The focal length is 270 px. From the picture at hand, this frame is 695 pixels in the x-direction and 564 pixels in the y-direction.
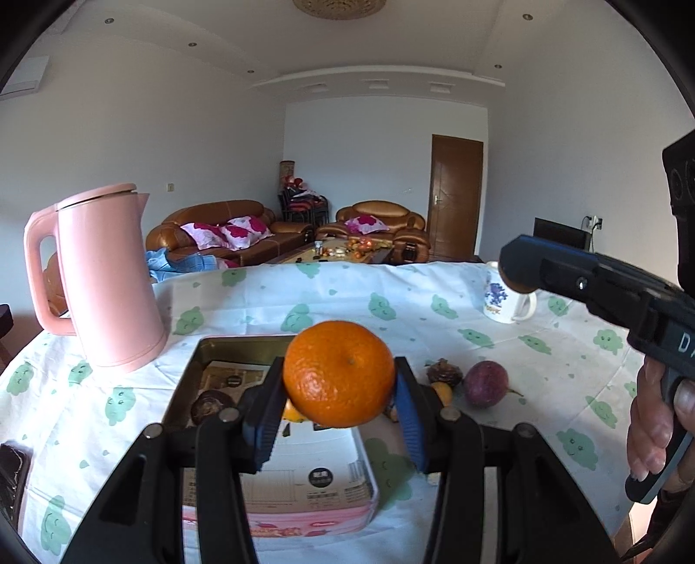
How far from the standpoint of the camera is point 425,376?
0.956 feet

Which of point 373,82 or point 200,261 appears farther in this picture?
point 373,82

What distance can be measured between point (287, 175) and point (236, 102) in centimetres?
168.7

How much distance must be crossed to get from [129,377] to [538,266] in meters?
0.394

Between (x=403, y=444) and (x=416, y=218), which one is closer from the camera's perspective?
(x=403, y=444)

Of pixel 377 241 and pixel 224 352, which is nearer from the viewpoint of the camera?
pixel 224 352

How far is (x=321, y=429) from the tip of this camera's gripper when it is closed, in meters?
0.123

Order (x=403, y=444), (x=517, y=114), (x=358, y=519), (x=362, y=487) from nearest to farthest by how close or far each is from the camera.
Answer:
1. (x=358, y=519)
2. (x=362, y=487)
3. (x=403, y=444)
4. (x=517, y=114)

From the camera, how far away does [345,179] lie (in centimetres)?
417.0

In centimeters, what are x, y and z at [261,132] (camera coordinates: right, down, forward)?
(-125.9, -265.4, 354.3)

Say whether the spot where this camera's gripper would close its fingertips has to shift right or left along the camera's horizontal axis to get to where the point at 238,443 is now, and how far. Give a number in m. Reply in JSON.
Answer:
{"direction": "left", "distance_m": 0.031}

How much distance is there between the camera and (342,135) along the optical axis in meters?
3.915

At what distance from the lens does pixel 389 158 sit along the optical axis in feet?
12.743

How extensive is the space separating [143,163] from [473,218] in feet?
15.185

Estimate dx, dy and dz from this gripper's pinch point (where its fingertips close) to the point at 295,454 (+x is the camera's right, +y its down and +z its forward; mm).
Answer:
(-37, 96, 60)

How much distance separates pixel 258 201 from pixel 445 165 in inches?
120.97

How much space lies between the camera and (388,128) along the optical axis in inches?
145.67

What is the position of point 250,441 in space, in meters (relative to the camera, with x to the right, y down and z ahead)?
(-0.027, 0.044, 0.069)

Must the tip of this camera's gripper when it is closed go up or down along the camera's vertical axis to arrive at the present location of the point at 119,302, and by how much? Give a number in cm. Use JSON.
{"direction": "up", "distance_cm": 2.8}

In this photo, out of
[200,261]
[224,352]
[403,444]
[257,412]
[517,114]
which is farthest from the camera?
[517,114]

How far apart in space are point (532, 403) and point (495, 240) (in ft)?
12.289

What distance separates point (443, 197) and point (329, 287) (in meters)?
4.167

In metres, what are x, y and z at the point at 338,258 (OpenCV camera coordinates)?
(-0.011, -0.282, 1.950)

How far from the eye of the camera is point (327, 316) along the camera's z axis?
0.423m

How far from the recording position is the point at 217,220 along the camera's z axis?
2.683 metres

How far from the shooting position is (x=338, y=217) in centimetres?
403.2

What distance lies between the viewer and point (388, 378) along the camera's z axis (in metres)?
0.100
